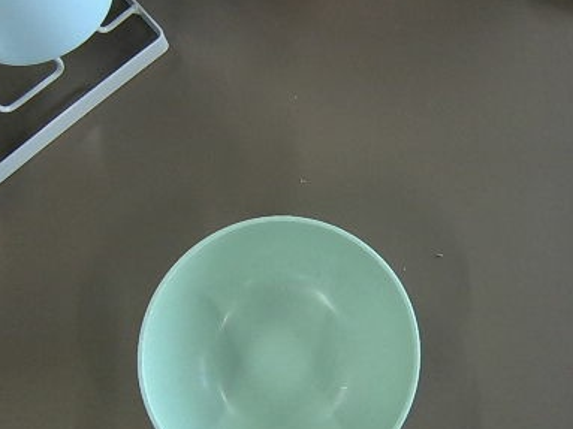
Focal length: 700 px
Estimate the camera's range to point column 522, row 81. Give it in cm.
42.0 centimeters

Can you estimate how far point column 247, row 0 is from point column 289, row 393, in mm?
240 millimeters

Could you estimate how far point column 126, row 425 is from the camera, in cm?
38.1 centimeters

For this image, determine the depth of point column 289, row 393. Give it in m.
0.377 meters

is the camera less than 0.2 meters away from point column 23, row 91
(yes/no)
No

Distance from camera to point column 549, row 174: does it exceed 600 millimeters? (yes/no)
No

